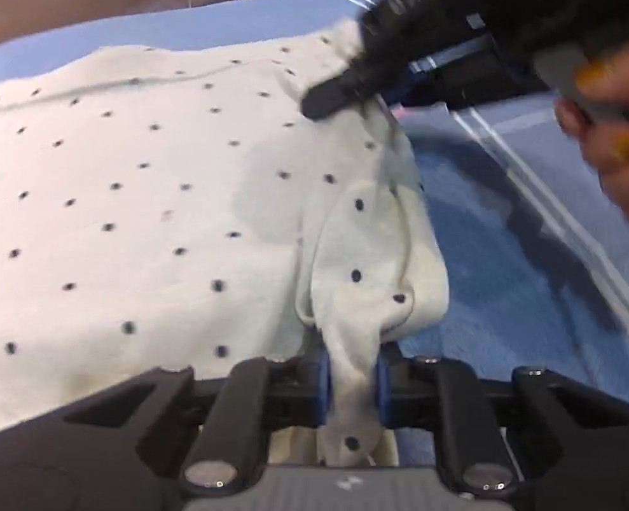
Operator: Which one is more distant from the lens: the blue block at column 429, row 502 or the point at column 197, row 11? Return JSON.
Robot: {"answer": null}
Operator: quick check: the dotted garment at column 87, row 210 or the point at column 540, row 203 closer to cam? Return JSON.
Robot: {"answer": "dotted garment at column 87, row 210"}
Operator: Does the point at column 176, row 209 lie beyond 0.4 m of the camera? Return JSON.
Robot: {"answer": false}
